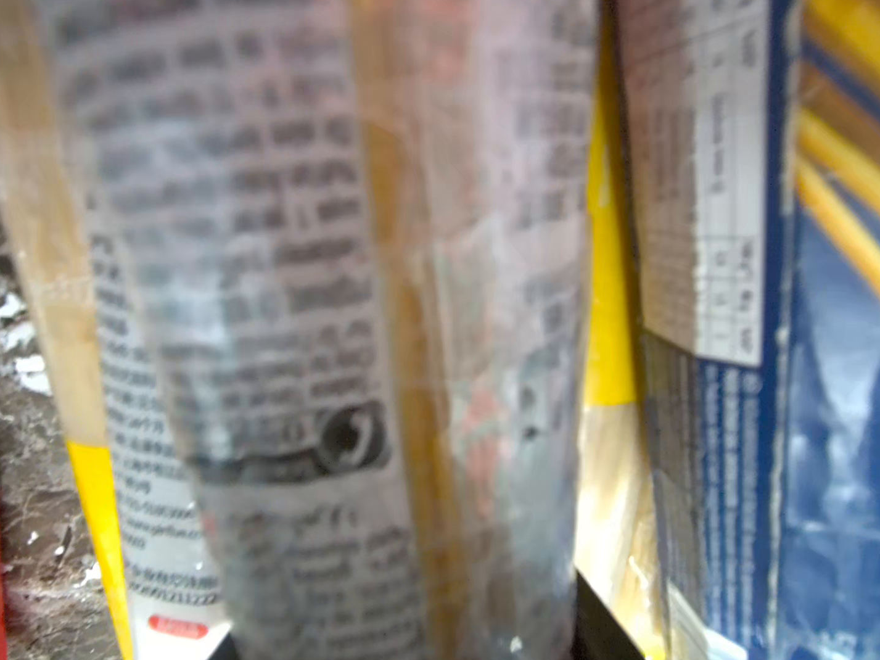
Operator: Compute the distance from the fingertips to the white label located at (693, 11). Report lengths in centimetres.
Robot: around 10.7 centimetres
